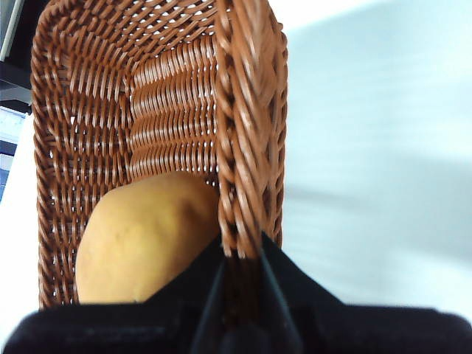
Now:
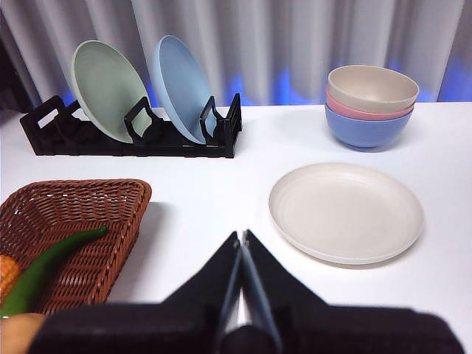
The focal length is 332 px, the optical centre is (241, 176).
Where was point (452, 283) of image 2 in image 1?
out of view
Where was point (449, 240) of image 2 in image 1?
out of view
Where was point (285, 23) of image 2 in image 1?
out of view
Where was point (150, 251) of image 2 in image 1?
hidden
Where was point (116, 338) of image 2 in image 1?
on the gripper
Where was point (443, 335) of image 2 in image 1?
on the gripper
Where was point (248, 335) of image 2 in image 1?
on the gripper
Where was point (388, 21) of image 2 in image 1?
out of view
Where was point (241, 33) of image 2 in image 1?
out of view
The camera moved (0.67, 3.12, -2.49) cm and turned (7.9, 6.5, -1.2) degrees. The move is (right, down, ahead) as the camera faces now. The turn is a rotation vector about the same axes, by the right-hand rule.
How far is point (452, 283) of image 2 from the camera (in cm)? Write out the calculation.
Same point in image 1: out of view, so can't triangulate
Depth ≈ 34.6 cm
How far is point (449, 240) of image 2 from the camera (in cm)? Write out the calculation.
Same point in image 1: out of view, so can't triangulate
Depth ≈ 39.3 cm
